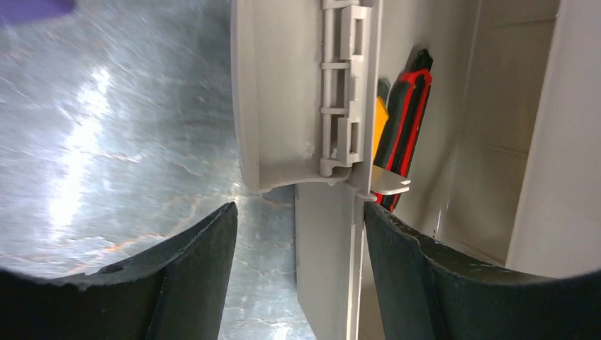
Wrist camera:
real distance point (385, 244) to the toolbox at (283, 92): 7.5cm
point (350, 146) distance from point (546, 173): 11.0cm
depth difference (point (350, 146) farther than point (448, 253)): 5.7cm
point (385, 244) observed depth: 11.1cm
viewer distance to the toolbox at (283, 92): 13.3cm
estimated depth of point (25, 162): 17.8cm
deeper object, point (235, 316) vs point (546, 173): point (235, 316)
